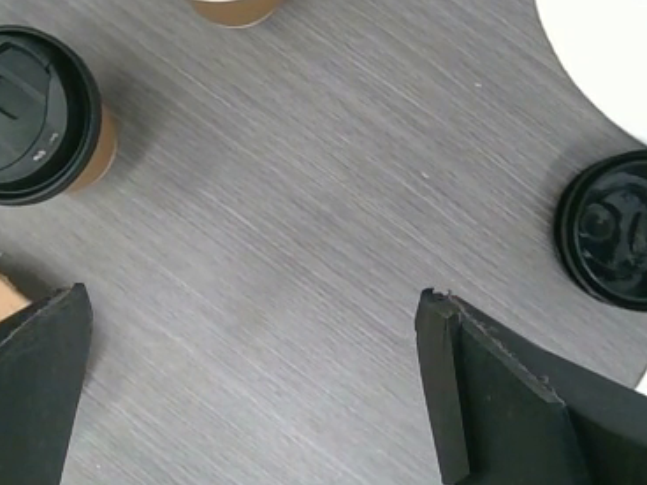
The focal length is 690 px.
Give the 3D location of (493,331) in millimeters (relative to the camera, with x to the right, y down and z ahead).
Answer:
(29, 15, 121)

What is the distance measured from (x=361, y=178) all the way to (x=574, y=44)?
0.149 m

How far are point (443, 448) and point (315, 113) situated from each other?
307mm

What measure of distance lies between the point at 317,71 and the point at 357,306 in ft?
0.480

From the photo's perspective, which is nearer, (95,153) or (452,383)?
(452,383)

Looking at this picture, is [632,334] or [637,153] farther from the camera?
[632,334]

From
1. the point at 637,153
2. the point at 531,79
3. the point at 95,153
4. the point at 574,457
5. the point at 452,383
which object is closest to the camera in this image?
the point at 574,457

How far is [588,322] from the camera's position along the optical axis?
428 millimetres

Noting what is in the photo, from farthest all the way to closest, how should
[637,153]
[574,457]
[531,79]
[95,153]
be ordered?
1. [531,79]
2. [637,153]
3. [95,153]
4. [574,457]

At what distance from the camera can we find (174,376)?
0.419m

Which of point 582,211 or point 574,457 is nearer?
point 574,457

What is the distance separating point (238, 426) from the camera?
0.420 metres

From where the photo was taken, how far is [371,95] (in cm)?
42.3

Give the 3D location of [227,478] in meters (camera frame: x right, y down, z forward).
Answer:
(-0.059, 0.144, 0.420)

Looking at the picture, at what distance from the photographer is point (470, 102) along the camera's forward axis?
425mm

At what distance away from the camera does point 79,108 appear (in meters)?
0.322

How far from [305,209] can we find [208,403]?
0.132 meters

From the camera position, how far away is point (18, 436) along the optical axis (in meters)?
0.105

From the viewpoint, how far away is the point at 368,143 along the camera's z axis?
1.387 feet

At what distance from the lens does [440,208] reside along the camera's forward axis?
42.5 cm

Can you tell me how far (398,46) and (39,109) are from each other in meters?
0.218

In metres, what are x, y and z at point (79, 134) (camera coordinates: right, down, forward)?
(-0.118, -0.053, 0.325)

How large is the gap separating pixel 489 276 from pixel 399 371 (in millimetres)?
79
